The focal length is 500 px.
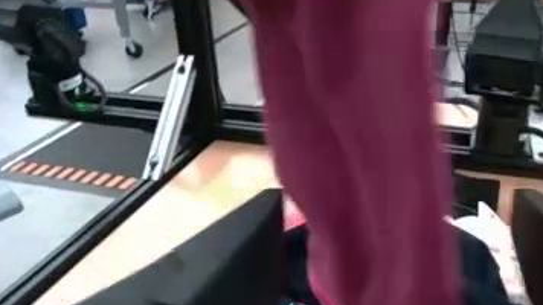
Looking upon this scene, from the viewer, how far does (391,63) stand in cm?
7.8

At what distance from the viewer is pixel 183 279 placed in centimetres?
6.9

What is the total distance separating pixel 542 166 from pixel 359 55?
500 millimetres

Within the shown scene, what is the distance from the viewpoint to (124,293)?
67 millimetres

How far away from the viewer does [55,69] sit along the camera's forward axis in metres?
0.744

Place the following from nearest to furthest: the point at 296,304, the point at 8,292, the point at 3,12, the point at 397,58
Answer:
the point at 397,58 → the point at 296,304 → the point at 8,292 → the point at 3,12

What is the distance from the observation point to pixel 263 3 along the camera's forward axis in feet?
0.288

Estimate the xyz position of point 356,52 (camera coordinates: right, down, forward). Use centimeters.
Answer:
(1.4, -1.6, 7.9)

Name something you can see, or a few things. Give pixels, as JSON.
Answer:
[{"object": "sock", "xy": [354, 134]}]

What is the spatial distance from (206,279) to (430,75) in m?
0.047

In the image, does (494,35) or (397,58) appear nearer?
(397,58)

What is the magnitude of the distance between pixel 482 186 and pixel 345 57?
45.2 centimetres

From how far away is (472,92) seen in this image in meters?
0.488

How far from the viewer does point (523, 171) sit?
501mm

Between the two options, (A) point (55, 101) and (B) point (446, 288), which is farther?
(A) point (55, 101)

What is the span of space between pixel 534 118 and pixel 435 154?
0.520 metres

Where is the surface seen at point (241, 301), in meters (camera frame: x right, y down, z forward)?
(-0.004, 0.024, 0.082)

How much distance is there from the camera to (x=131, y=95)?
2.492 feet
